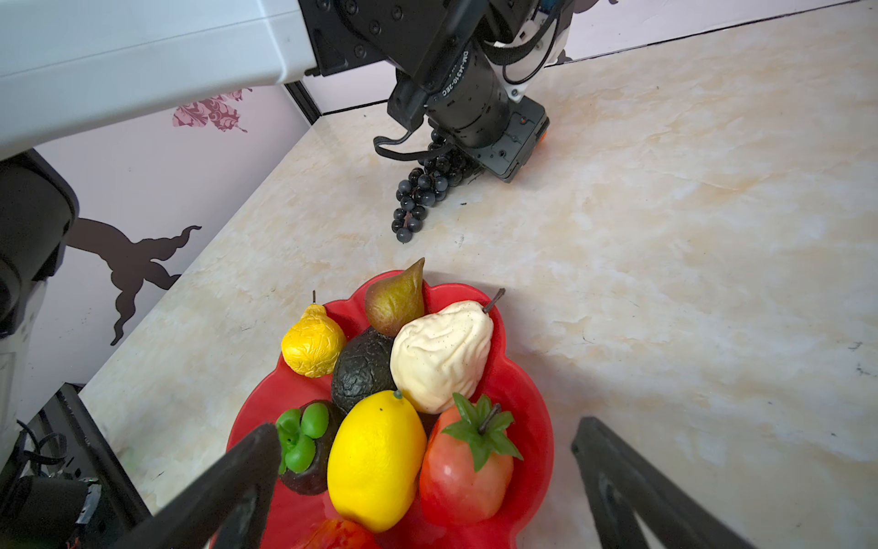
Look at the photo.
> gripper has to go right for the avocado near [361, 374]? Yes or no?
no
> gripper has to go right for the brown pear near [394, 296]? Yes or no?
no
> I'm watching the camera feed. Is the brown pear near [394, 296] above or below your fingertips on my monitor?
The brown pear near [394, 296] appears above the fingertips in the frame.
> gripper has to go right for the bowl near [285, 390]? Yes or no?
no
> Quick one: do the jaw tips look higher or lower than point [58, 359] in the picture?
The jaw tips are lower in the picture.
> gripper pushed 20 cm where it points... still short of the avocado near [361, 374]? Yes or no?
no
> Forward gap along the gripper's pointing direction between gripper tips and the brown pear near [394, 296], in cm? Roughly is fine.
About 15 cm, forward only.
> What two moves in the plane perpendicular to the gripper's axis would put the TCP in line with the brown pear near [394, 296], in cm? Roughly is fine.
The gripper should go 3 cm to the left and 5 cm down.
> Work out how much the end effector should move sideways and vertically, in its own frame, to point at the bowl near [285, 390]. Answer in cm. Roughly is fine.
To center the bowl near [285, 390] on the tool axis, the gripper moves 13 cm to the left and 14 cm down.
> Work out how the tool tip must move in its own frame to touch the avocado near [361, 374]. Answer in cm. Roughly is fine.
The fingertips will meet the avocado near [361, 374] after a gripper-frame move of 5 cm to the left, 9 cm down and 12 cm forward.
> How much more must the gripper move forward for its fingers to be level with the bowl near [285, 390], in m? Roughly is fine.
Roughly 0.14 m.
